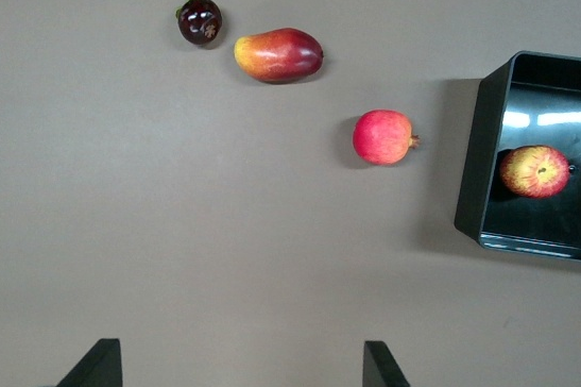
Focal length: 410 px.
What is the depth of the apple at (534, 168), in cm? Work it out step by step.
Real span ~ 6.8 cm
Endpoints: (534, 146), (534, 198)
Span in the image = 198 - 146 = 52 px
Depth = focal length * real span / span in the image = 410 * 6.8 / 52 = 53.6 cm
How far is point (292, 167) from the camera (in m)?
0.61
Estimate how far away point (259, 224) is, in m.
0.62
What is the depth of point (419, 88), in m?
0.59
